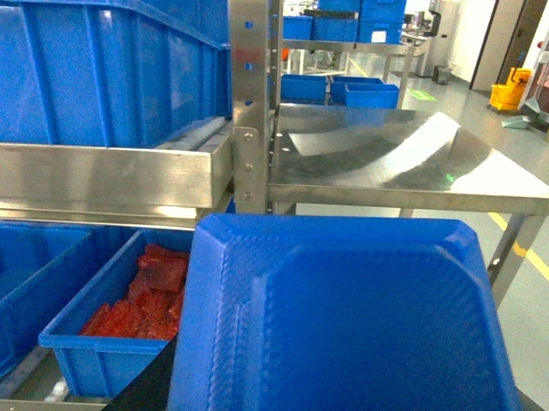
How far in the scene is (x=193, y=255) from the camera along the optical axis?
0.082 meters

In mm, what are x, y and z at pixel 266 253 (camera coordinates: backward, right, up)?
(-71, -3, -8)

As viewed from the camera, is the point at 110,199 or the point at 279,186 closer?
the point at 110,199

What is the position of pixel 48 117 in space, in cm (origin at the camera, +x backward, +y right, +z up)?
(-37.9, -25.7, 10.7)

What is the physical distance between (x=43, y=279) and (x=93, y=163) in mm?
622

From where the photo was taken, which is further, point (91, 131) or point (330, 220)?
point (91, 131)

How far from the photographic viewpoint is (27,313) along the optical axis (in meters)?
0.795

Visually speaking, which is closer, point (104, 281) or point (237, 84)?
point (237, 84)

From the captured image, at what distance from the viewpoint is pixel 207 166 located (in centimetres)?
39.8

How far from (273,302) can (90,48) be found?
39.1 centimetres

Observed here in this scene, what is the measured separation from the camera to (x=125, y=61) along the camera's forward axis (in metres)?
0.369

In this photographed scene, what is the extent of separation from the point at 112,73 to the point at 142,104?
47 mm

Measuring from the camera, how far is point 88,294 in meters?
0.785

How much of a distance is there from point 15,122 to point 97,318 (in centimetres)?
53.1

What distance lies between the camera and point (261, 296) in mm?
62

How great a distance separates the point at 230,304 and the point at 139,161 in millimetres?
366

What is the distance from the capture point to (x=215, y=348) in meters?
0.064

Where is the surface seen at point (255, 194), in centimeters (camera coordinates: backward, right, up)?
(-56.4, -4.3, 3.1)

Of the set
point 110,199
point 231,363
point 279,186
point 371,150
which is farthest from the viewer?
point 371,150

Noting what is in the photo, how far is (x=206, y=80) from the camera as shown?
0.695 metres

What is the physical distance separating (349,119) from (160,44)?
0.696m

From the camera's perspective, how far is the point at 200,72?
651 millimetres

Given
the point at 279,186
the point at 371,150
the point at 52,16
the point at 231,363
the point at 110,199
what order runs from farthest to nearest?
the point at 371,150 > the point at 279,186 > the point at 110,199 > the point at 52,16 > the point at 231,363
